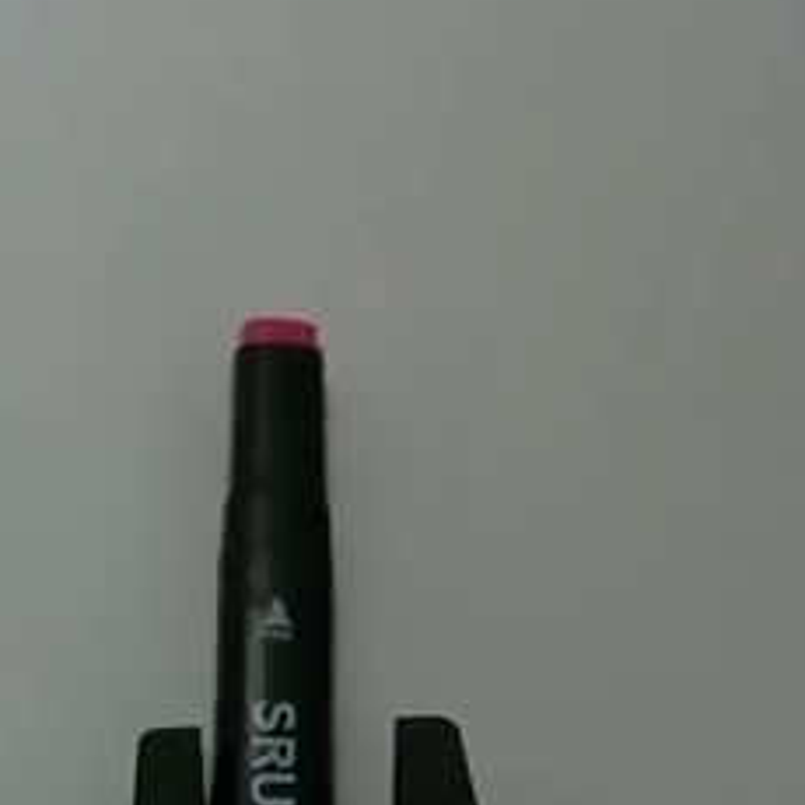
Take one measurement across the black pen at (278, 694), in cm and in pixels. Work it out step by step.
Physical size ≈ 1.4 cm
Endpoints: (215, 694), (330, 694)
Apparent size = 330 - 215 = 115 px
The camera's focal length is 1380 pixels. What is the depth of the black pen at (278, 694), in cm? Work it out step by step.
Distance = focal length × physical size / apparent size = 1380 × 1.4 / 115 = 16.8 cm
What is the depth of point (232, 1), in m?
0.269
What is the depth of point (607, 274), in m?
0.247
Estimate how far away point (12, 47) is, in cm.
26.1
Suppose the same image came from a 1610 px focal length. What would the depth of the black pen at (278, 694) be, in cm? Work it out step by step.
Distance = focal length × physical size / apparent size = 1610 × 1.4 / 115 = 19.6 cm
